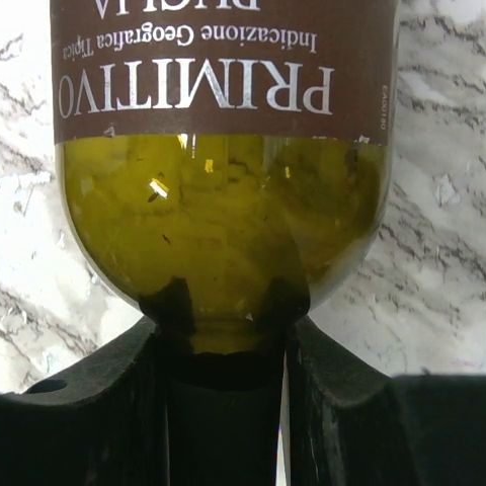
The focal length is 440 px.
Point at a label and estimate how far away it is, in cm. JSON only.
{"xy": [172, 66], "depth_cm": 6.5}
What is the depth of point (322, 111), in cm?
7.1
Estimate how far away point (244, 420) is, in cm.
10.0
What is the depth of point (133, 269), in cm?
8.0
